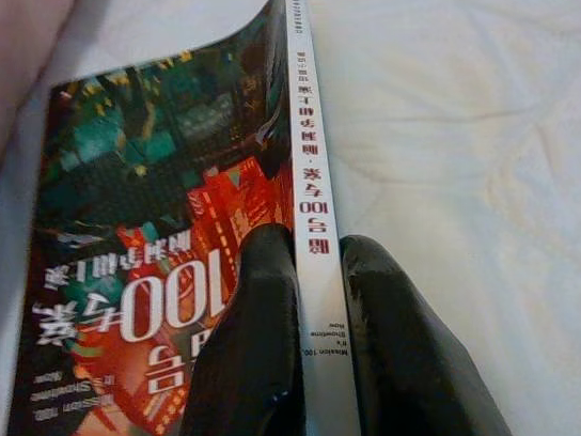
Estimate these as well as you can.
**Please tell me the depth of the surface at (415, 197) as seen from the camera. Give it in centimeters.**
approximately 16.1 centimetres

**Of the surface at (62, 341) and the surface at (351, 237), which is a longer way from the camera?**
the surface at (62, 341)

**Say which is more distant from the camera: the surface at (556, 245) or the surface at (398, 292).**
the surface at (556, 245)

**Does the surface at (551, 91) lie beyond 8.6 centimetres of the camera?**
yes

